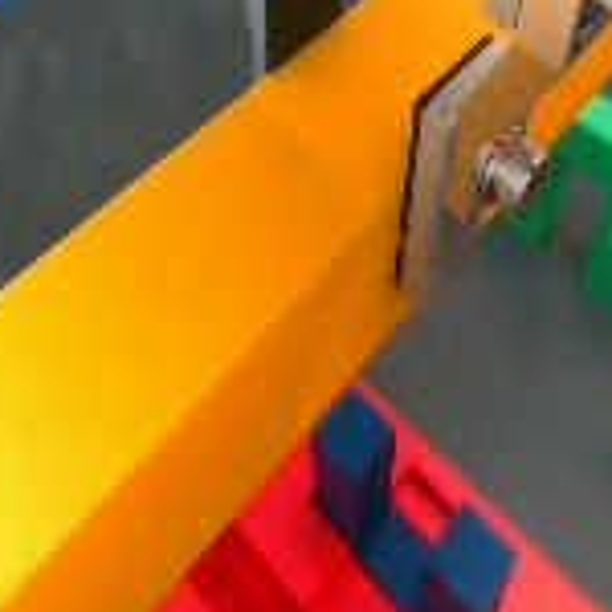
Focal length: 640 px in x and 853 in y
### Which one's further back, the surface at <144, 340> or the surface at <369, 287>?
The surface at <369, 287>.

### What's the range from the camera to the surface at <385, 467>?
~31.7 cm.

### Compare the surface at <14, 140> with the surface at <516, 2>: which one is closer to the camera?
The surface at <516, 2>.

